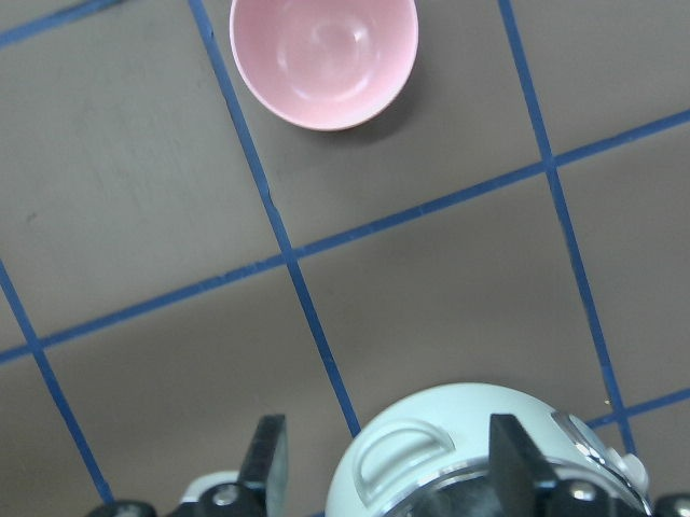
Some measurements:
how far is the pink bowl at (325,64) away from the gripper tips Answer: 32.8 cm.
